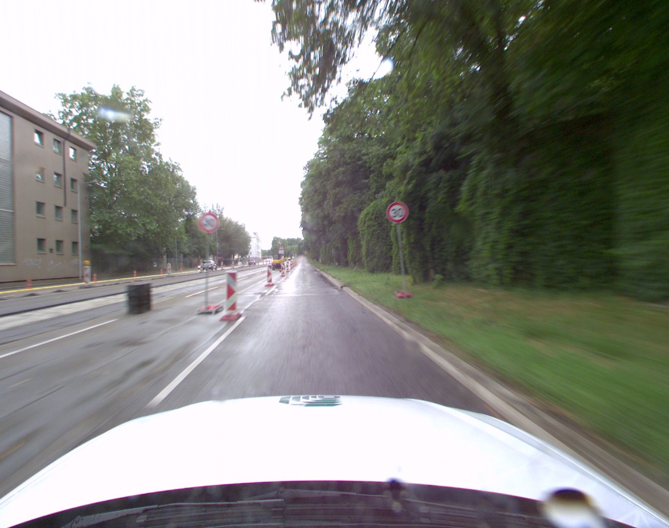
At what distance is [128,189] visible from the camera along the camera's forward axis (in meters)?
43.5

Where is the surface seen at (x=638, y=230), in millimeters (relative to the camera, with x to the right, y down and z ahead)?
(5523, -620, 7312)

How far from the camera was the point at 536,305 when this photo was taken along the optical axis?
7833 mm

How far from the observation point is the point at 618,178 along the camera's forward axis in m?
8.00

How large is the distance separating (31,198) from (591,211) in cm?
4389

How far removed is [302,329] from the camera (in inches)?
315

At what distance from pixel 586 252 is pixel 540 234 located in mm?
1036

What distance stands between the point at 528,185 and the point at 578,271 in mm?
2369

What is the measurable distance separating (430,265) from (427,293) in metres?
4.40

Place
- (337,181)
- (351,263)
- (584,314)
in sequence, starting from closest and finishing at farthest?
(584,314) < (351,263) < (337,181)

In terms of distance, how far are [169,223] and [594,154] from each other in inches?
2072

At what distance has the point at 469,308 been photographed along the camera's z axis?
8.44 metres

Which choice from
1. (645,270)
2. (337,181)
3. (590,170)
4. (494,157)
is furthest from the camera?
(337,181)

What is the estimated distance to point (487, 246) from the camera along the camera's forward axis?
10.5m

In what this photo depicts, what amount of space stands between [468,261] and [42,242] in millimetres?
41281

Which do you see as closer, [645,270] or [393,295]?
[645,270]

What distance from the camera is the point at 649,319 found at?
18.7 feet

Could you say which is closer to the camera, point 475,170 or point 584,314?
point 584,314

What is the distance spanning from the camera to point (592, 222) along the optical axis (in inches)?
361

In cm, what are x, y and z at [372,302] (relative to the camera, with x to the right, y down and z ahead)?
(111, 116, 1169)

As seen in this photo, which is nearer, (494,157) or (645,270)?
(645,270)

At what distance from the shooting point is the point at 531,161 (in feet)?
32.7

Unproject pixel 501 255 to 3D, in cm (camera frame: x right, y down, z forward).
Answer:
(431, -22, 1014)
